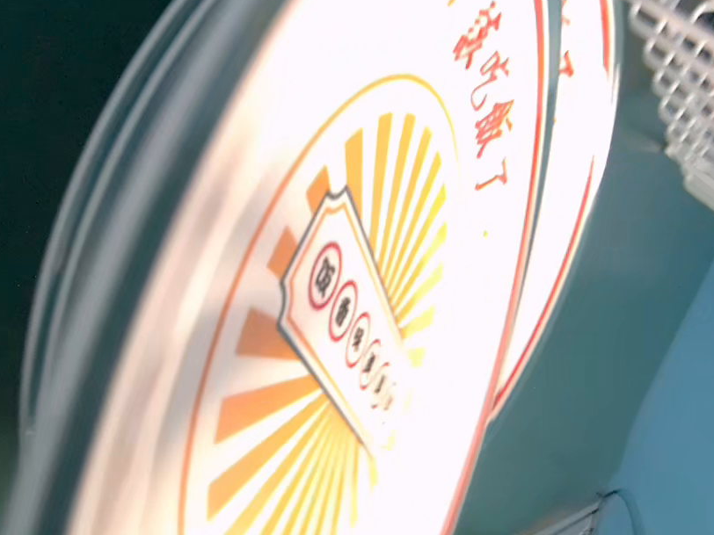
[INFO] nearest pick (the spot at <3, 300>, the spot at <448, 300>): the spot at <3, 300>
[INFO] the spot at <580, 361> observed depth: 42.1 centimetres
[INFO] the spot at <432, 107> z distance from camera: 12.2 centimetres
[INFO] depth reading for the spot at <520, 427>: 38.2 centimetres
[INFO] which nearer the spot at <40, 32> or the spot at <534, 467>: the spot at <40, 32>
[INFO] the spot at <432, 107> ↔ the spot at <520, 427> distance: 30.0 centimetres
